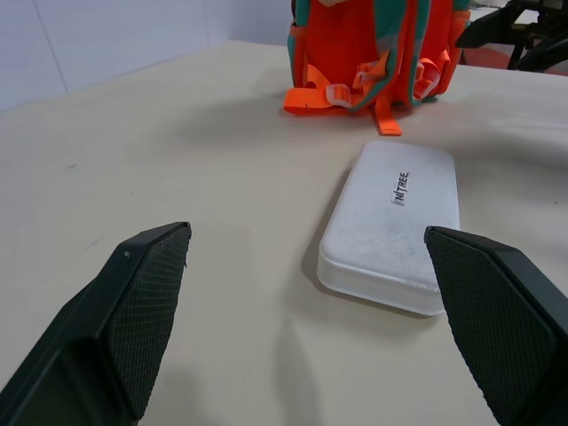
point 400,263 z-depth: 17.9 cm
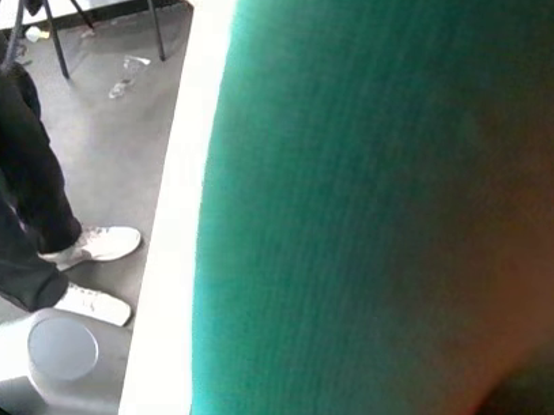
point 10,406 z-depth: 35.9 cm
